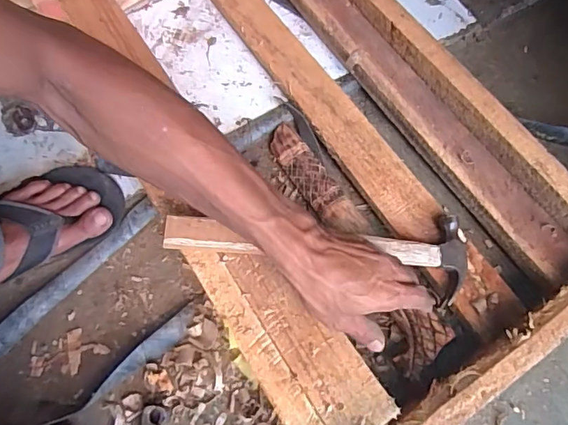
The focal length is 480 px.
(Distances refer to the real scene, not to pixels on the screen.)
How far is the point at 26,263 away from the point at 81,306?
0.261 feet

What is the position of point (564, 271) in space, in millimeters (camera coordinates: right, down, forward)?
(308, 63, 518)

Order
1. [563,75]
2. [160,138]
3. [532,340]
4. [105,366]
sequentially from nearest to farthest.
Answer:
[160,138]
[532,340]
[105,366]
[563,75]

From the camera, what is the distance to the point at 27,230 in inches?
22.32

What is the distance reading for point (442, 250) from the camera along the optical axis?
52.0cm

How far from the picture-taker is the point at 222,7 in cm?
67.6

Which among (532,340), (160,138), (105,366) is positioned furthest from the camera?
(105,366)

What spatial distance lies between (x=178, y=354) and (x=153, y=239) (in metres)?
0.14

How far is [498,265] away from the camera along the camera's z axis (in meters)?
0.57

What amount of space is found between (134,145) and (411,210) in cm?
33.7

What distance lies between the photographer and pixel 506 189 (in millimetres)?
549

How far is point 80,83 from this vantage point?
0.33 meters

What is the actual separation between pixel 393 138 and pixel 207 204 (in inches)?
13.53

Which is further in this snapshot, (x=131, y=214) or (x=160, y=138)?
(x=131, y=214)

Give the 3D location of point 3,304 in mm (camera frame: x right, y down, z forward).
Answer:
(-333, 107, 595)

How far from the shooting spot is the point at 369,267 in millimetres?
418

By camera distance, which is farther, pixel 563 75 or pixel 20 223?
pixel 563 75

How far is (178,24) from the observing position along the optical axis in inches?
27.41

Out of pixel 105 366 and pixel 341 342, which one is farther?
pixel 105 366

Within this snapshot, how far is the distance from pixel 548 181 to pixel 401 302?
229mm

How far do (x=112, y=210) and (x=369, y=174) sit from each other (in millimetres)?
321

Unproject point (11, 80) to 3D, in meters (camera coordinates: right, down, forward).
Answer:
(-0.170, -0.084, 0.298)

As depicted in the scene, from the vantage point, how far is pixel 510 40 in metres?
0.68
